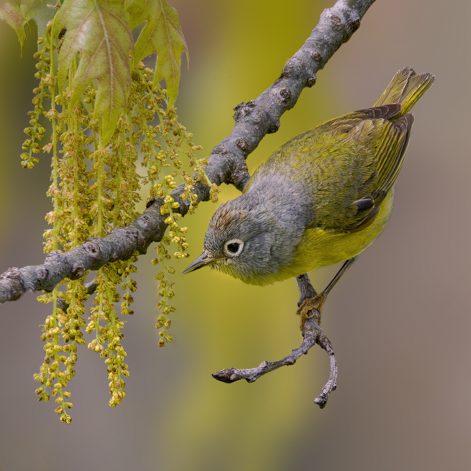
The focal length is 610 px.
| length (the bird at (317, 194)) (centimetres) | 10.8 |
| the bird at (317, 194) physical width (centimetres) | 4.5 |
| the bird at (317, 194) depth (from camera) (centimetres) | 20.5 |
